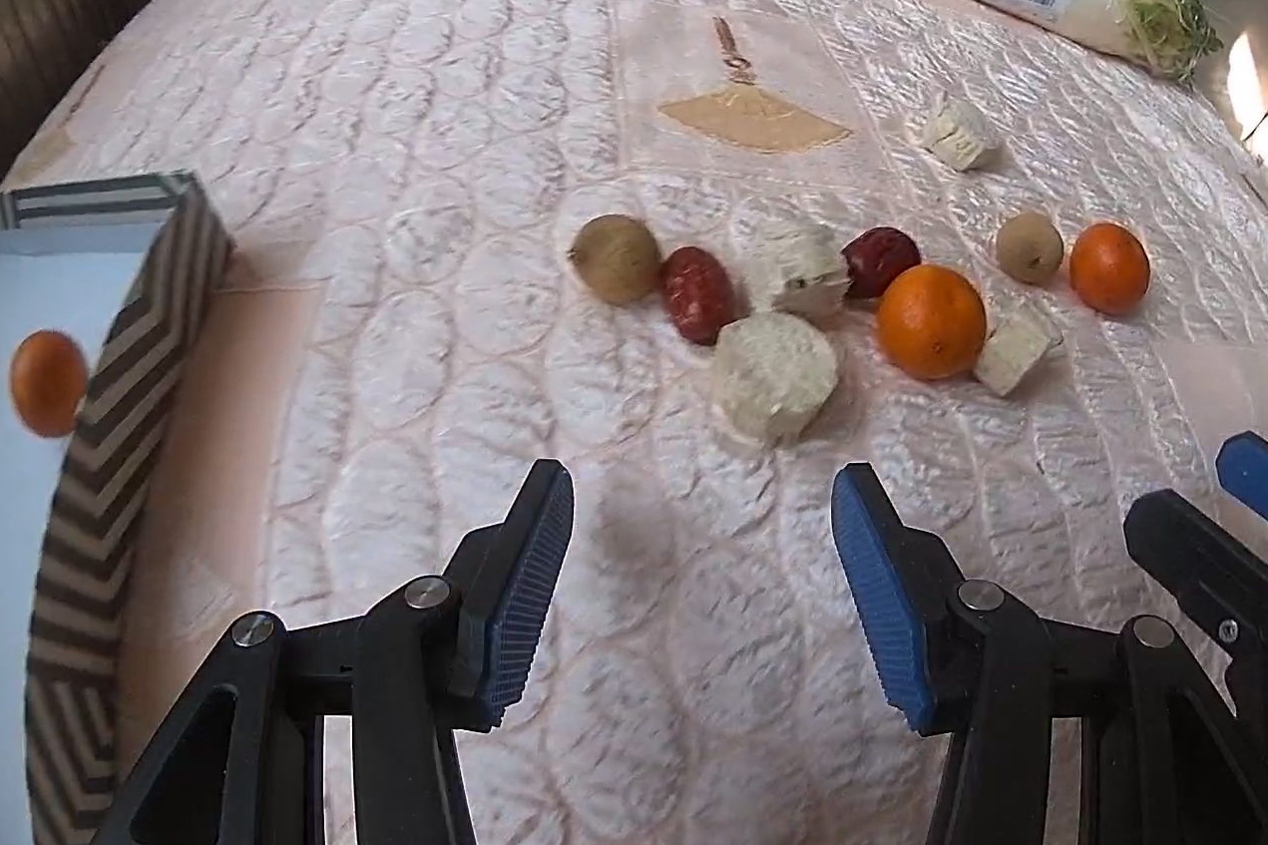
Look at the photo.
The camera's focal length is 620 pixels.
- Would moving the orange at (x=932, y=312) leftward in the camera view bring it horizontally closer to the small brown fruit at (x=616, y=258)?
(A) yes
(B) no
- A
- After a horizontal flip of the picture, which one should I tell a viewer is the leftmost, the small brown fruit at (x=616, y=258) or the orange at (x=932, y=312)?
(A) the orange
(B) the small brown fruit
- A
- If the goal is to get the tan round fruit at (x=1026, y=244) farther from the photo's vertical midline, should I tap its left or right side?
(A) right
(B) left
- B
